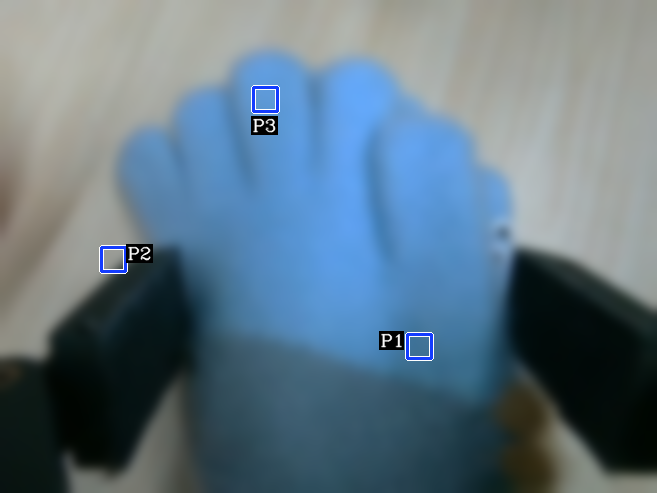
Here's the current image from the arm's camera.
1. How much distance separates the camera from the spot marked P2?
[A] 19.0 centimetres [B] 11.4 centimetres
B
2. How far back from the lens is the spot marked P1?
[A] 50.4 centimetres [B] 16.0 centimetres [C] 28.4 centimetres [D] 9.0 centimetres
D
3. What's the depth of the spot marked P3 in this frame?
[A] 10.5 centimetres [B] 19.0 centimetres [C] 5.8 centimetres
A
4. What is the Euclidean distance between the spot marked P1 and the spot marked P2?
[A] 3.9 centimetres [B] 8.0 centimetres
B
